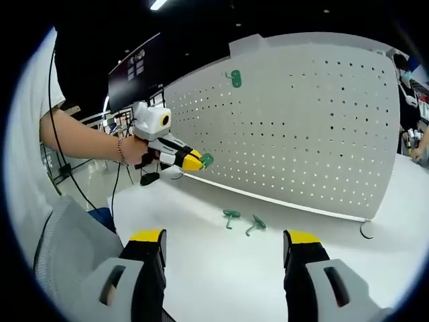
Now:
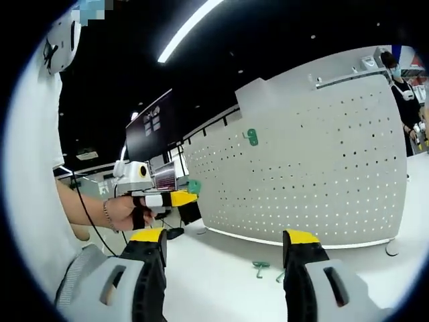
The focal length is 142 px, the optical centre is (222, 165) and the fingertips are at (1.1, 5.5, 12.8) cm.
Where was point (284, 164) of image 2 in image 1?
[267, 119]
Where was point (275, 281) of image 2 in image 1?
[245, 234]
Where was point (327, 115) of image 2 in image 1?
[321, 81]
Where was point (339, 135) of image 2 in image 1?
[330, 106]
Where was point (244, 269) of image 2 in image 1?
[215, 218]
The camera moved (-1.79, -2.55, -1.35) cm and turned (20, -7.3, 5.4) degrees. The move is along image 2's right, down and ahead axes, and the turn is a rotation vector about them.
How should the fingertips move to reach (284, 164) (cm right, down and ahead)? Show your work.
In image 1: (267, 119)
Lens distortion: small
Without the rotation = (267, 119) rotated by (-20, 7.3, -5.4) degrees = (283, 164)
Parallax in x = 283 − 284 = -1 px, too small to triangulate
Depth ≈ 30.5 cm
Right of the camera ≈ 14.2 cm
Down from the camera ≈ -0.2 cm
From the fingertips = (right, down, depth) − fingertips = (14.2, -0.2, 30.5) − (1.1, 5.5, 12.8) = (13.1, -5.7, 17.7) cm
Between the fingers? no
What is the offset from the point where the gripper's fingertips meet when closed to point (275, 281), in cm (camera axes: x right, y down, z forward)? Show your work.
In image 1: (245, 234)
Lens distortion: too large to triangulate
Depth ≈ 21.2 cm
Right of the camera ≈ 11.4 cm
Down from the camera ≈ 25.0 cm
From the fingertips = (right, down, depth) − fingertips = (11.4, 25.0, 21.2) − (1.1, 5.5, 12.8) = (10.3, 19.5, 8.4) cm
Between the fingers? no
